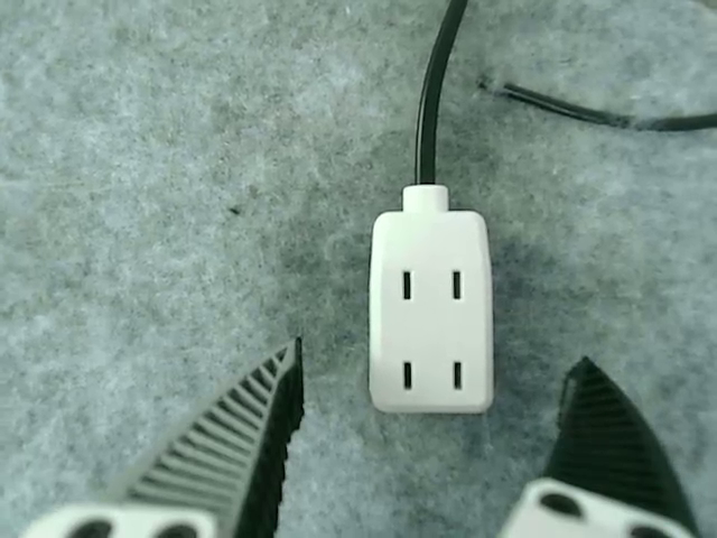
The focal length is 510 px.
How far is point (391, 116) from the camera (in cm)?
14.3
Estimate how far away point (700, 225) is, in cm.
13.9
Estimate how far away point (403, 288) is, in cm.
11.6
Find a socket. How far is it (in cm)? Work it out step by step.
Pixel: (431, 308)
Opposite edges: (431, 185), (431, 411)
Apparent span = 411 - 185 = 226 px
Physical span ~ 5.2 cm
Depth = focal length * physical span / apparent span = 510 * 5.2 / 226 = 11.7 cm
